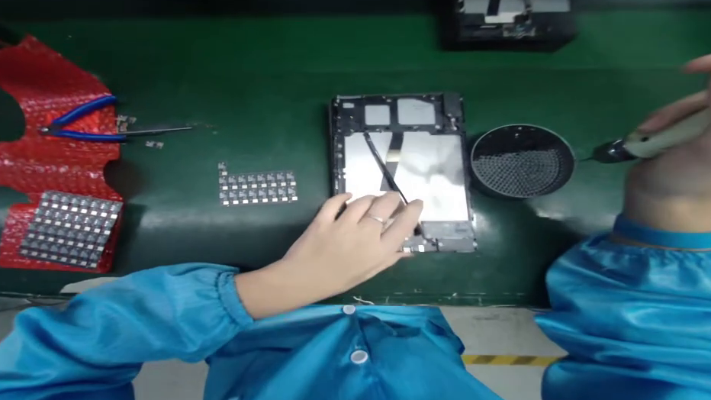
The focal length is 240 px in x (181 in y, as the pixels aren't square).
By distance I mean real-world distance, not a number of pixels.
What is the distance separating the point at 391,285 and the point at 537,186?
0.763 ft

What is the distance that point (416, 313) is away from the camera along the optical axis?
0.439m

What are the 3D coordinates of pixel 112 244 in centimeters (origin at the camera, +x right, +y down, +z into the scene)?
(-29.9, 7.2, 23.5)

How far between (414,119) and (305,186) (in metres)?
0.162

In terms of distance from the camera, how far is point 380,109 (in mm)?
305

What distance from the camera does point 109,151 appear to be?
0.822ft

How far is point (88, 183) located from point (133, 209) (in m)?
0.058

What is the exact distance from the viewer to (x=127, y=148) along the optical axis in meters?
0.265

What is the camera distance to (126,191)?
0.255m

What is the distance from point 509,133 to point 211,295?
0.396 m

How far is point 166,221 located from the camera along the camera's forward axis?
0.842 ft

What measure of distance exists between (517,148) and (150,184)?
459 millimetres

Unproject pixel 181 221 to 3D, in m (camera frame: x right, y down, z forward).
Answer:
(-0.217, 0.035, 0.259)

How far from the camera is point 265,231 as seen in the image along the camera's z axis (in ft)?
0.887

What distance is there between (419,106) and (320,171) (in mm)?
152

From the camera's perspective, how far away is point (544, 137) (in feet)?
1.128

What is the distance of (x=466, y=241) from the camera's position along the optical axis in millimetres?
283

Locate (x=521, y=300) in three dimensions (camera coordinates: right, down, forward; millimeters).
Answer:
(189, 158, 318)
